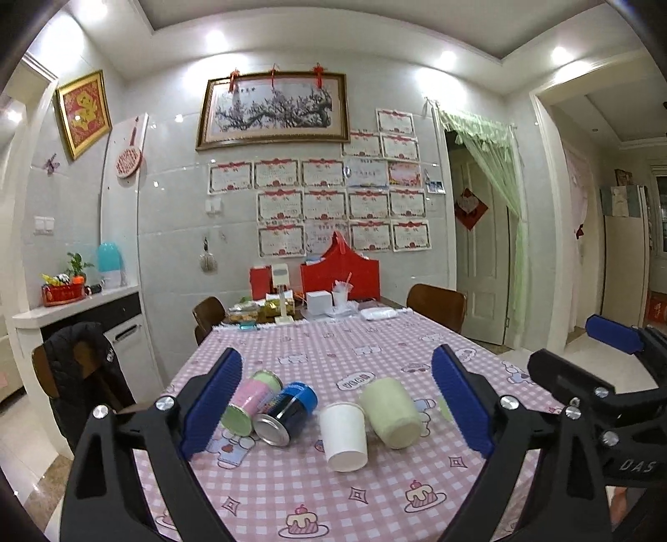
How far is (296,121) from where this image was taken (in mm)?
1380

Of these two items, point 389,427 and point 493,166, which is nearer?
point 389,427

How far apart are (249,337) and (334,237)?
806 mm

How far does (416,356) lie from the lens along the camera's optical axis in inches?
24.88

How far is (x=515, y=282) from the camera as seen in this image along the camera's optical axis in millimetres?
1939

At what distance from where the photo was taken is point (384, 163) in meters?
1.53

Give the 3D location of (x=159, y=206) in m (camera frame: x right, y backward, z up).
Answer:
(-1.110, -1.291, 0.457)

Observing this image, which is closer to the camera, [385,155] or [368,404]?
[368,404]

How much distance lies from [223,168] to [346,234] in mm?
868

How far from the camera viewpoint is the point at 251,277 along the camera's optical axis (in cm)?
131.3

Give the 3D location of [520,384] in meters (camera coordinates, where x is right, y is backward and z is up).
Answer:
(0.392, -0.407, -0.223)

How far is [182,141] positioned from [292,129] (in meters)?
0.73

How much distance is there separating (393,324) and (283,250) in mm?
834

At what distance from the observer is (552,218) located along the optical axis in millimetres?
1544

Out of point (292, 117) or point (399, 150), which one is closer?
point (292, 117)

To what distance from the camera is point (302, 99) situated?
1.36 metres

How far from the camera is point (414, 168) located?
157.1 cm

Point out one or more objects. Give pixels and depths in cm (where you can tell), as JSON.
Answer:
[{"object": "pale green cup", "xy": [392, 413], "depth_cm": 31.6}, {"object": "pink-green can", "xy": [250, 402], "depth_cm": 36.1}, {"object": "red bag", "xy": [340, 275]}, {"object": "pink checked tablecloth", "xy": [334, 492], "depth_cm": 23.8}, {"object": "blue can", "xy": [287, 413], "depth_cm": 33.8}, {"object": "white paper cup", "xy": [345, 436], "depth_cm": 29.0}]
